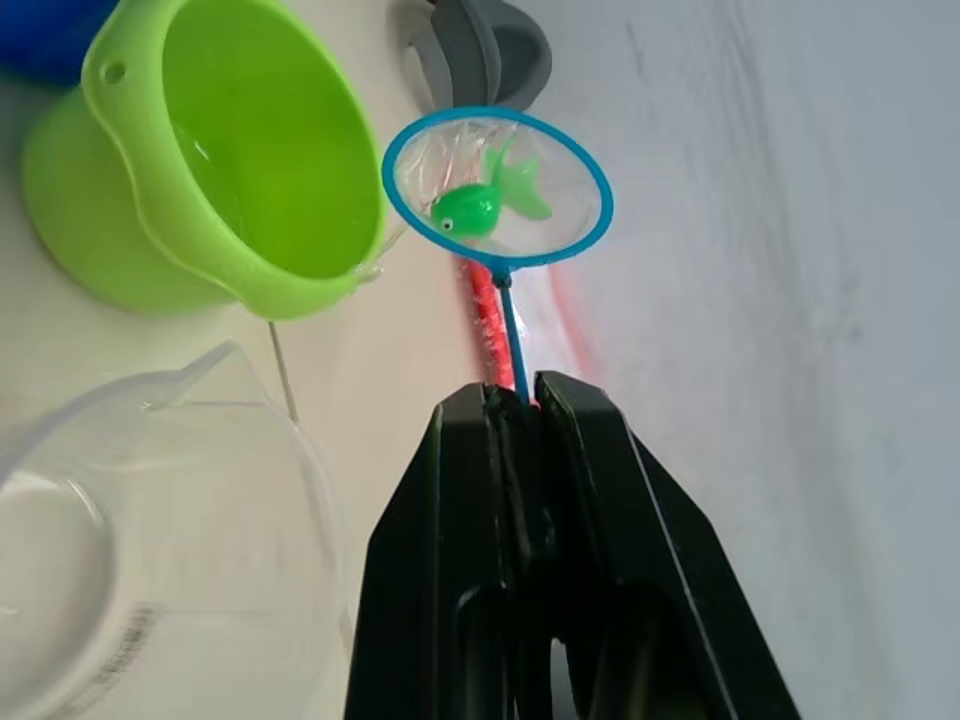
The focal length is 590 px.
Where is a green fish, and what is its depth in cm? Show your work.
Pixel: (465, 213)
Opposite edges: (432, 206), (536, 176)
Apparent span = sqrt((536 - 432)^2 + (206 - 176)^2) = 108 px
Actual span ≈ 3.5 cm
Distance from the camera = focal length * actual span / apparent span = 590 * 3.5 / 108 = 19.1 cm
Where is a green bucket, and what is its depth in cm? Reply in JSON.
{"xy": [182, 198], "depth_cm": 17.0}
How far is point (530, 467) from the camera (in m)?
0.07
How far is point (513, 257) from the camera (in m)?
0.17
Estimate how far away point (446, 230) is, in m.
0.18
